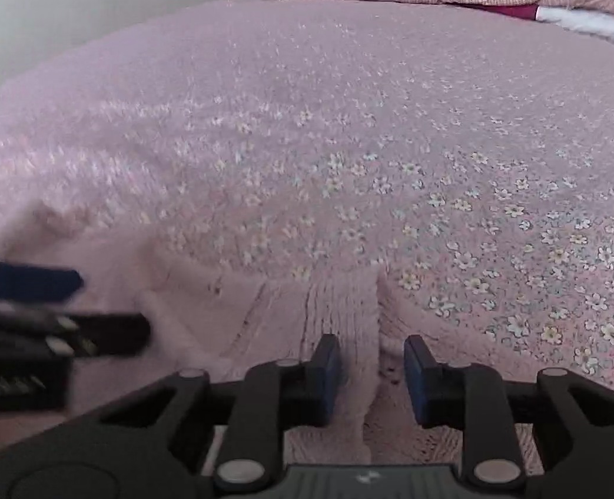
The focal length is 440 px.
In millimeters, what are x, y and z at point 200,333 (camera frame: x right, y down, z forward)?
(-42, 32, 165)

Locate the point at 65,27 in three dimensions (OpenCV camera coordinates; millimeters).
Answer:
(-999, -858, 1391)

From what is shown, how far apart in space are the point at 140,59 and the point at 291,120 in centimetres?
33.9

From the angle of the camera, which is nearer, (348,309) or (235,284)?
(348,309)

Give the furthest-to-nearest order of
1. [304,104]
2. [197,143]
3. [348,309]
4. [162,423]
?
[304,104]
[197,143]
[348,309]
[162,423]

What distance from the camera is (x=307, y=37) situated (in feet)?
1.752

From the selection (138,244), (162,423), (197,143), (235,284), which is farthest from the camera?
(197,143)

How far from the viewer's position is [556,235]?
0.212 m

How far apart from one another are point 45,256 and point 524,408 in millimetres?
246

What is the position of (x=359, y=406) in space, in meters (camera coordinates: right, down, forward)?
(0.016, 0.050, 0.132)

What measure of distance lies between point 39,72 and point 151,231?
58.9 centimetres

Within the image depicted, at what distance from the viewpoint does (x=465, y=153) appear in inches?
11.14

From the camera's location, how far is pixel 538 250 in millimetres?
206

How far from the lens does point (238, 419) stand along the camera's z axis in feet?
0.240

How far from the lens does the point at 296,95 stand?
1.231ft

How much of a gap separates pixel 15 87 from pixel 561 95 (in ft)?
2.516

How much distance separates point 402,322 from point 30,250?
0.686 ft

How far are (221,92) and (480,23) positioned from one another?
473 mm

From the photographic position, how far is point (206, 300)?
0.177 meters

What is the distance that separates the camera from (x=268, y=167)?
0.936ft

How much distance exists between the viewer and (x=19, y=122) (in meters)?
0.425

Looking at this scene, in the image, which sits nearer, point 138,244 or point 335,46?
point 138,244

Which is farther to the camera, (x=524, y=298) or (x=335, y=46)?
(x=335, y=46)
